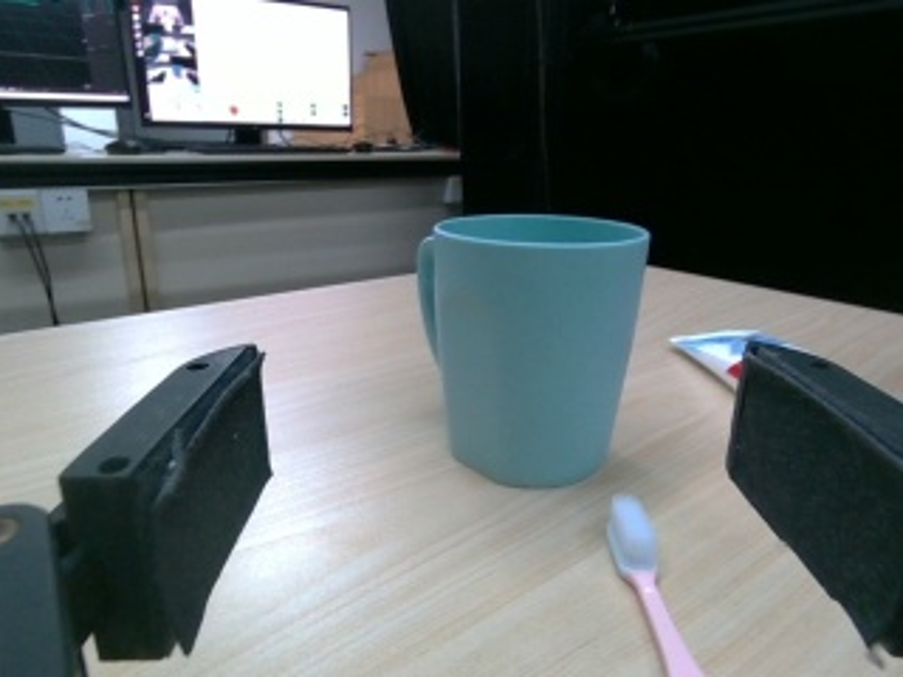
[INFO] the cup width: 0.080 metres
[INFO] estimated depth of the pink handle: 0.180 metres
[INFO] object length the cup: 0.125 metres
